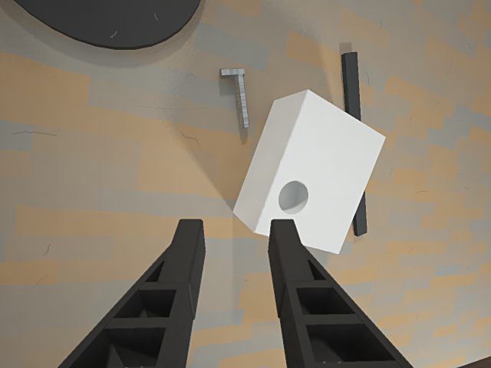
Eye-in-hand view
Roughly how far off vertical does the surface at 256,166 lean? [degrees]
0
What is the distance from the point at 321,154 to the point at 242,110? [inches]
2.1
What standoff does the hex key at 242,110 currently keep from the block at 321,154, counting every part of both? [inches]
0.4
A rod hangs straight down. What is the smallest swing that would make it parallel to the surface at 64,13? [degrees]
90
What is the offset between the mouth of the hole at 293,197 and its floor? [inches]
0.4
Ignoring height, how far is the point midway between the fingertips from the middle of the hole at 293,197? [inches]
1.5
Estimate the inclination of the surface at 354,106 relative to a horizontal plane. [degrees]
0
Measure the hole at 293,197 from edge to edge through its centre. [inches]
0.7
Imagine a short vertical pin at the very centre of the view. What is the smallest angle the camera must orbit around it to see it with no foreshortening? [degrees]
67
